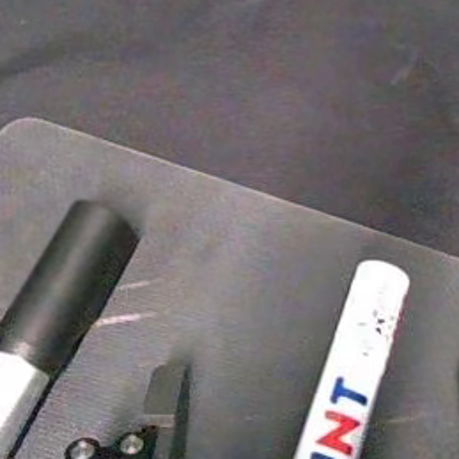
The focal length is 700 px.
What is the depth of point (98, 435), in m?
0.174
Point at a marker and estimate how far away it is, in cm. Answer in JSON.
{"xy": [328, 451], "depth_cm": 16.0}
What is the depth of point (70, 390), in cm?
18.0
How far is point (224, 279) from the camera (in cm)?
19.8
